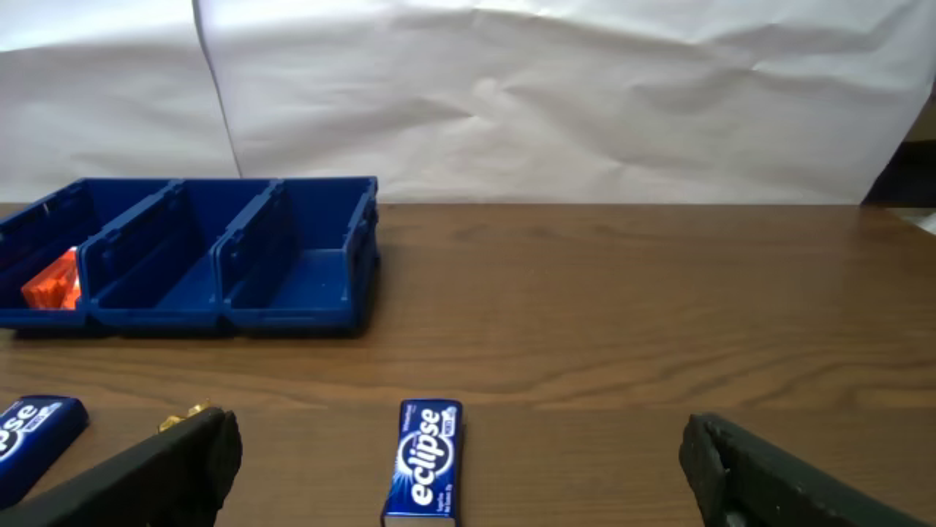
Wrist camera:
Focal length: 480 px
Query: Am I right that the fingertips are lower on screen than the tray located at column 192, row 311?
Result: Yes.
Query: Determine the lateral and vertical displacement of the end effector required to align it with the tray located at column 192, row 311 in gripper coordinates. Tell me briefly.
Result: It's 21.2cm left and 12.7cm down.
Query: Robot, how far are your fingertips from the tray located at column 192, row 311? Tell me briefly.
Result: roughly 33.5cm
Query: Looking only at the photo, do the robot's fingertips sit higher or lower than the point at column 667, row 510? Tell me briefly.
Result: The robot's fingertips are higher in the photo.
